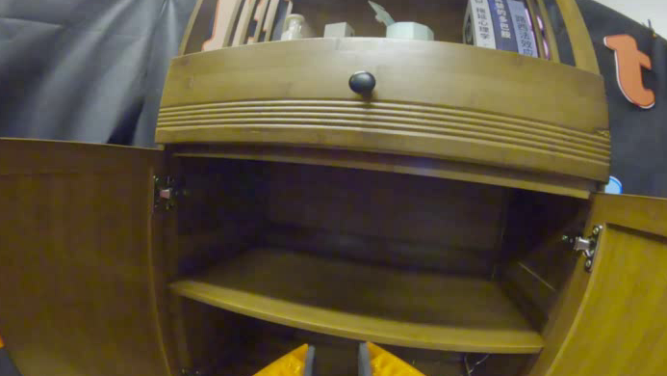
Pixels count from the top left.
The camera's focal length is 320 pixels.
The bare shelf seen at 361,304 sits 14in from the camera.
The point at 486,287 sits 18in from the camera.
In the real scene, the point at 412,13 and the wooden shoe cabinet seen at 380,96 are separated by 21in, point to point.
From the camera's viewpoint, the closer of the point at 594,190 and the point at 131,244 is the point at 594,190.
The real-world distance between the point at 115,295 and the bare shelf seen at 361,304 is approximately 11in.
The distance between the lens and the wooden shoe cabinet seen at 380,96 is 10in.
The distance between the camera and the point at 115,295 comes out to 10in.
